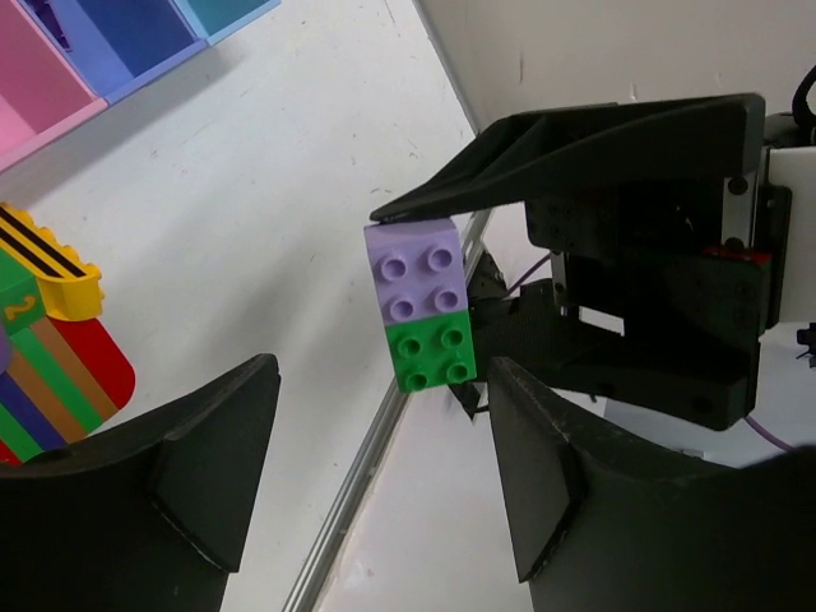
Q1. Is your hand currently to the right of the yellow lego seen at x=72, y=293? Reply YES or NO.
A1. YES

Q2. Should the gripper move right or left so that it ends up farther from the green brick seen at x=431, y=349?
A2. left

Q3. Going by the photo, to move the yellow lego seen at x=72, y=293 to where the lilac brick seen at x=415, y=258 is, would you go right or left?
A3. right

